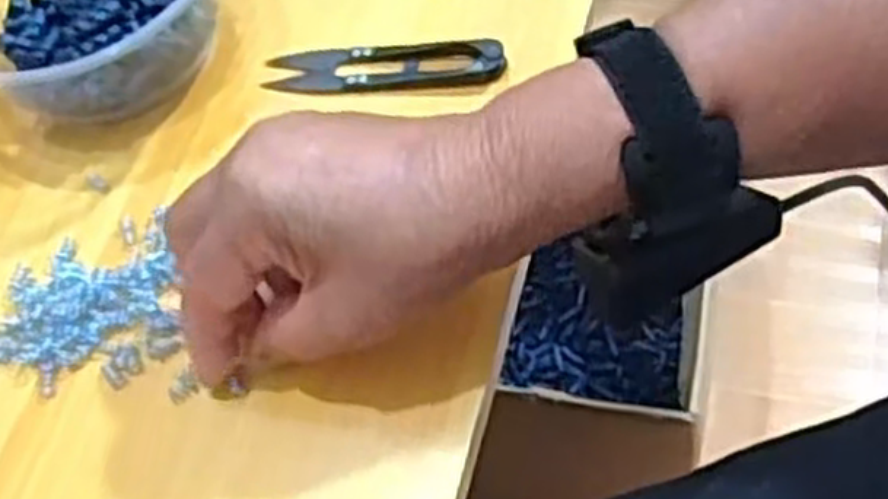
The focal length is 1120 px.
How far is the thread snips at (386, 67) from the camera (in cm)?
47.0
